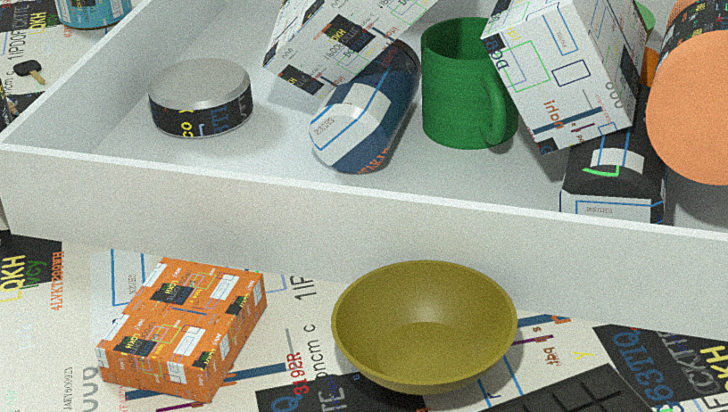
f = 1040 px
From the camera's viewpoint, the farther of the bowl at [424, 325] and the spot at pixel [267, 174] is the spot at pixel [267, 174].
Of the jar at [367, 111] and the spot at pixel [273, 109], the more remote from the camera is the spot at pixel [273, 109].
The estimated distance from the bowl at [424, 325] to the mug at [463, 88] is 216 mm.
